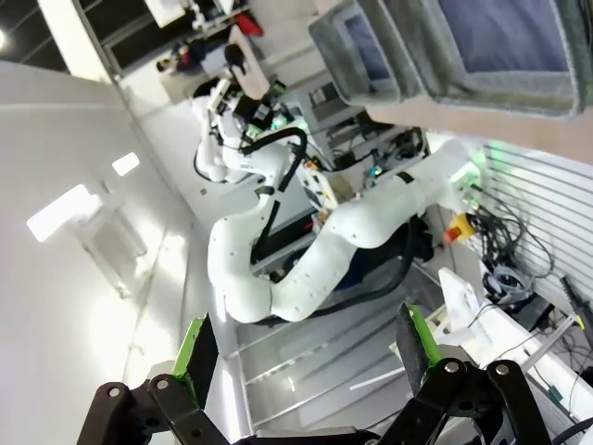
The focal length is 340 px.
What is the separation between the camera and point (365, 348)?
3700 millimetres

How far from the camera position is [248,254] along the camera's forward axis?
2.817 feet

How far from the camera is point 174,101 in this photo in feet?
18.832

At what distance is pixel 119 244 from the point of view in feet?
9.864

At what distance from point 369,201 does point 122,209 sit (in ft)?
11.300

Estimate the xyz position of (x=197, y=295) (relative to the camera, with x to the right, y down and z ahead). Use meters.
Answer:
(-1.265, 0.856, 4.291)

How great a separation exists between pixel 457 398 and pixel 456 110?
58.7 cm

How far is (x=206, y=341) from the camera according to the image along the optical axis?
127 mm

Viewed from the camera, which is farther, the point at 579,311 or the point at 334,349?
the point at 334,349

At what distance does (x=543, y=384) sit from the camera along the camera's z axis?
698mm

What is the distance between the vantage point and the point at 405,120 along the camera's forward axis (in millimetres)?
745

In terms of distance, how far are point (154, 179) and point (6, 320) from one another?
4.268 meters

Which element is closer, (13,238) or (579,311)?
(579,311)

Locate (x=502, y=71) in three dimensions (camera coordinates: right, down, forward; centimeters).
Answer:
(29.4, -22.3, 37.7)

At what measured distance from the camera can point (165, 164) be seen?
610.1 centimetres

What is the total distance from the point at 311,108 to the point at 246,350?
3.221 m

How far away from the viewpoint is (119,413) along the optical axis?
0.263 ft

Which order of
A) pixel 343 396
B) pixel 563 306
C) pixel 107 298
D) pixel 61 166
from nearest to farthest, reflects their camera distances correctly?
pixel 563 306 < pixel 107 298 < pixel 61 166 < pixel 343 396

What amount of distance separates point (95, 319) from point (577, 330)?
2581 millimetres

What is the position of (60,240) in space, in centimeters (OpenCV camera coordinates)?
(-172.7, 7.7, 209.6)

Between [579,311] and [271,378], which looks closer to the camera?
[579,311]

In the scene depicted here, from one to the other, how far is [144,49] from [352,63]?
20.337 feet

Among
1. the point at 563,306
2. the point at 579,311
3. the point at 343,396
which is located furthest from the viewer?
the point at 343,396
